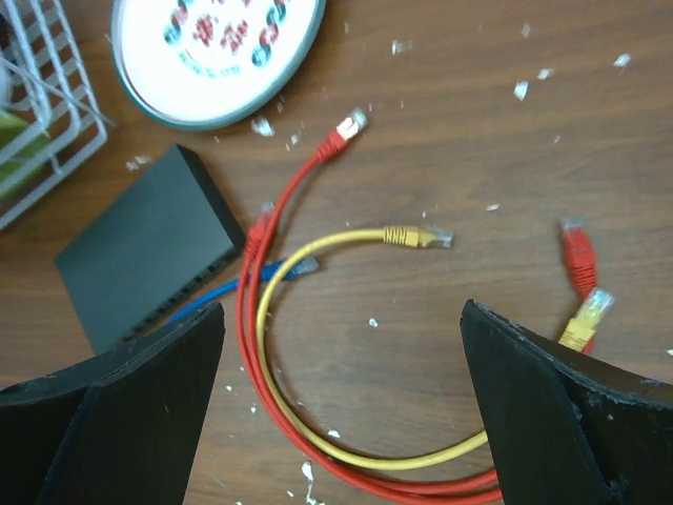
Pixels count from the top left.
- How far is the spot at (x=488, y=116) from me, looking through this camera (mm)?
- It's 268mm away.
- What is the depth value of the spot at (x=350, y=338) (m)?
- Somewhere near 0.290m.
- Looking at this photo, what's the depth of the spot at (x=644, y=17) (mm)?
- Close to 242mm.
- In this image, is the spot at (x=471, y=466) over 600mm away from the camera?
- no
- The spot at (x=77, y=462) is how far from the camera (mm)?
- Depth: 68mm.
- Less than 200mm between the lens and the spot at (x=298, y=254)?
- no
